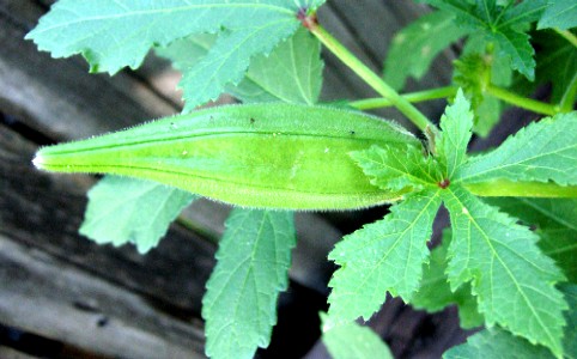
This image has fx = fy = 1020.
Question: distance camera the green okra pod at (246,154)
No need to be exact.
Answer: 30 cm

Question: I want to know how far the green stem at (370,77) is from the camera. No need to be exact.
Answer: 34 cm

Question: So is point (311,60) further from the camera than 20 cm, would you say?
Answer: yes

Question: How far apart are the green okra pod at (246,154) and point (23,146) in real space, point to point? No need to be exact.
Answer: 13 cm

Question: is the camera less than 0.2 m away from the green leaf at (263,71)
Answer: no

